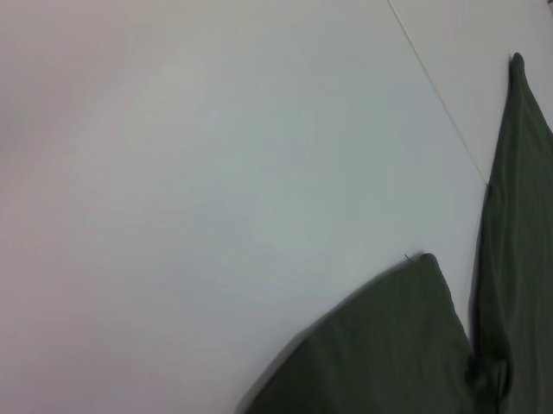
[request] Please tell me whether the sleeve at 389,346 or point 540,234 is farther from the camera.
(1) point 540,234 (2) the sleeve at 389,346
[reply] 1
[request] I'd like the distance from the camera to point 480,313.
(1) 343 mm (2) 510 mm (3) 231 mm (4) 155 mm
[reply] 1
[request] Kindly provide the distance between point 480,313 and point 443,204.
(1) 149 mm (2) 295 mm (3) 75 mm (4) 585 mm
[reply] 3
